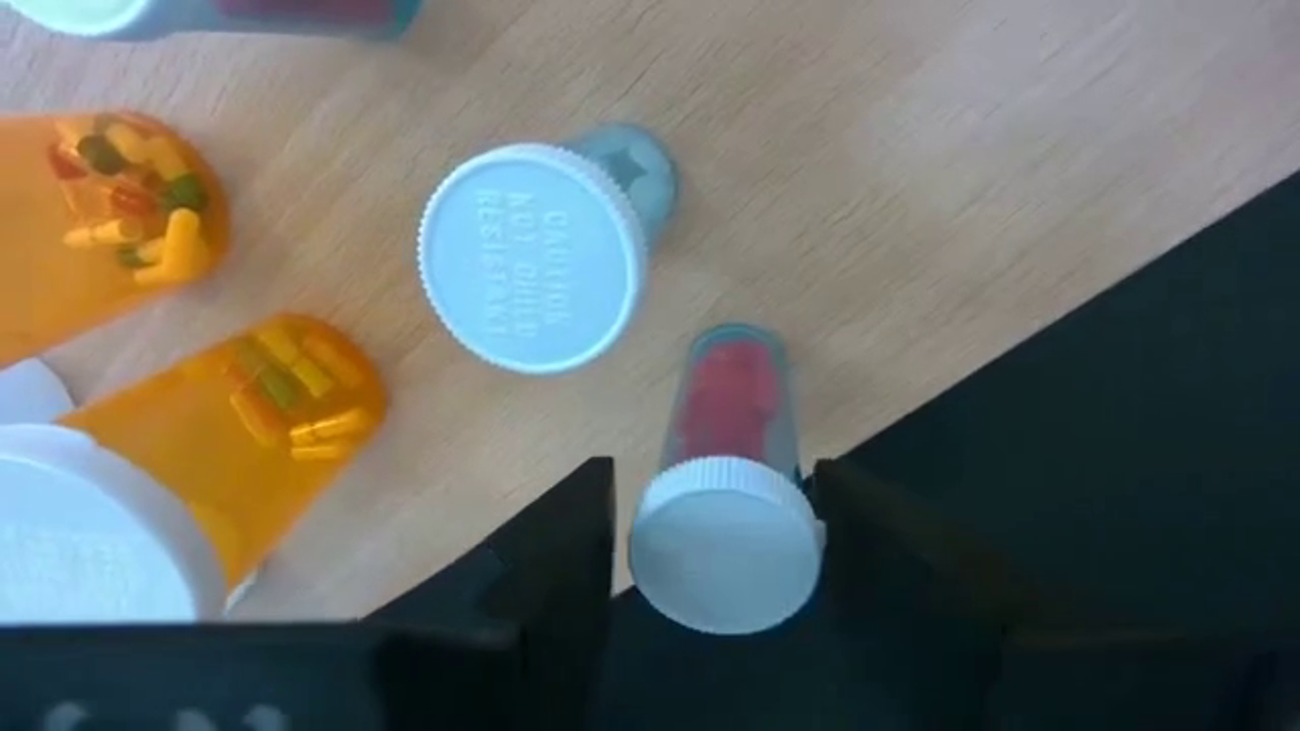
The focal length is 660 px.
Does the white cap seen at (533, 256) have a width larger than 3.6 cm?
No
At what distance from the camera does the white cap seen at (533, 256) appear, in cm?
Approximately 7.4 cm
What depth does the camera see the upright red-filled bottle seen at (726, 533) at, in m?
Approximately 0.087 m
